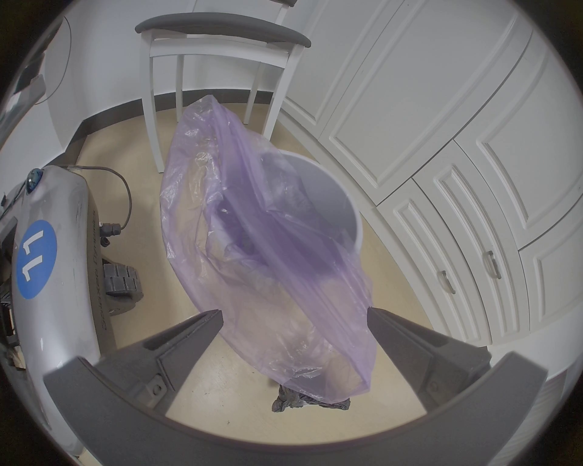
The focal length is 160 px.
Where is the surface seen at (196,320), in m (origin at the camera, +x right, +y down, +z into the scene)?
(-0.049, 0.045, 0.067)

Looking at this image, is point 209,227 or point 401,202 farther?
point 401,202

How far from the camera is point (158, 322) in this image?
247mm

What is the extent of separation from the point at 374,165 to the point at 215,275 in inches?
24.20

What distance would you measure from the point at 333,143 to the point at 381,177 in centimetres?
25.5

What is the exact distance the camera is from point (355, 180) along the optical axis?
0.606 m

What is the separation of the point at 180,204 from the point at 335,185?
24.2 cm

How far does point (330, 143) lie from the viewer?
624mm

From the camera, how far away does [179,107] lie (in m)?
0.489

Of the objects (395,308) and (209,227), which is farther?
(395,308)

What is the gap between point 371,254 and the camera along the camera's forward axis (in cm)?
56.4

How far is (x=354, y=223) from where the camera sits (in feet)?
0.792

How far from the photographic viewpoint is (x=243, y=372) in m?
0.264

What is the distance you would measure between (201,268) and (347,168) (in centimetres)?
65.4

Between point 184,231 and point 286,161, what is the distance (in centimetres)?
20.6

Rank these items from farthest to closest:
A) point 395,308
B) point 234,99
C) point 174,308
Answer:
point 234,99 > point 395,308 > point 174,308

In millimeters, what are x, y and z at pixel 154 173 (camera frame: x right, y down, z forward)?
(-454, -197, 398)

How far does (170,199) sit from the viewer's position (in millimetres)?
133

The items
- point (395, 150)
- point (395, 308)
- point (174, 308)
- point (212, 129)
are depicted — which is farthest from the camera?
point (395, 308)

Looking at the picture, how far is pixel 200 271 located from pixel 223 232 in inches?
1.64

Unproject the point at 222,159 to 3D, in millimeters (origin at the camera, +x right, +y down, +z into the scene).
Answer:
(-80, -85, 162)

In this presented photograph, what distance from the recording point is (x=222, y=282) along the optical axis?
0.419 ft

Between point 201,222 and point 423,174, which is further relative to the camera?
point 423,174
